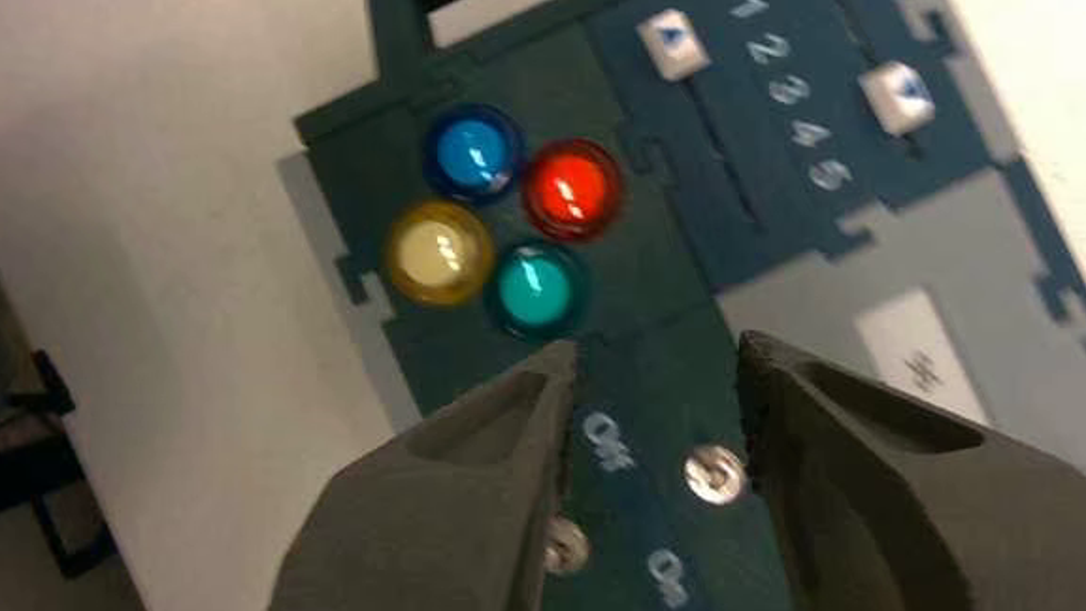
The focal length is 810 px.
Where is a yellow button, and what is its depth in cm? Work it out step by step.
Position in the image: (438, 255)
Opposite edges: (387, 243), (492, 264)
Apparent span = √((492 - 387)² + (264 - 243)²) = 107 px
Real span ≈ 3.3 cm
Depth = focal length · real span / apparent span = 810 · 3.3 / 107 = 25.0 cm
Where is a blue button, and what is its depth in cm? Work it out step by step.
Position in the image: (476, 151)
Opposite edges: (425, 154), (525, 154)
Apparent span = 525 - 425 = 100 px
Real span ≈ 3.1 cm
Depth = focal length · real span / apparent span = 810 · 3.1 / 100 = 25.1 cm
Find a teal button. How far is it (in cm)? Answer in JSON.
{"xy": [536, 293], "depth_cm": 24.8}
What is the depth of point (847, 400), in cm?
10.6
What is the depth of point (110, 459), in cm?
34.4
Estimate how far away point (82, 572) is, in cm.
53.4
